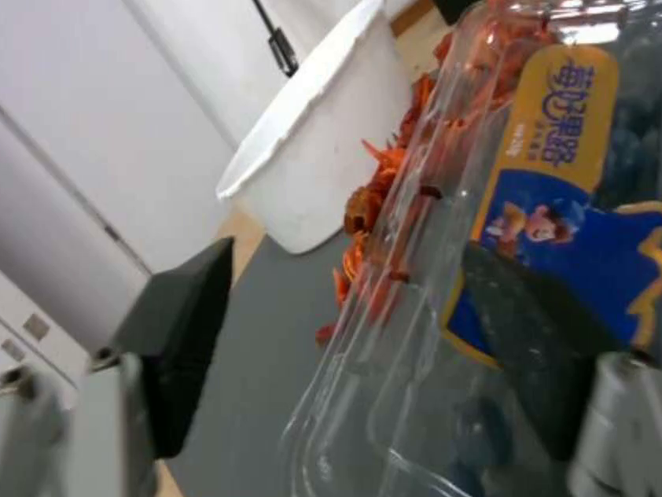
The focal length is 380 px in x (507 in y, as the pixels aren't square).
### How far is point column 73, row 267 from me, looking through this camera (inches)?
approx. 39.8in

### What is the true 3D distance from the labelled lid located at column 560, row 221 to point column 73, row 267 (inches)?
approx. 46.1in

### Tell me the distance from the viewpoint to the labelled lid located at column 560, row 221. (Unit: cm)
approx. 15.2cm

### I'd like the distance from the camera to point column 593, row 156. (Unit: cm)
approx. 15.9cm

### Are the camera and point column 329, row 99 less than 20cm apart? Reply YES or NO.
NO

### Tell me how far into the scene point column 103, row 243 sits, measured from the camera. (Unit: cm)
approx. 104.6cm

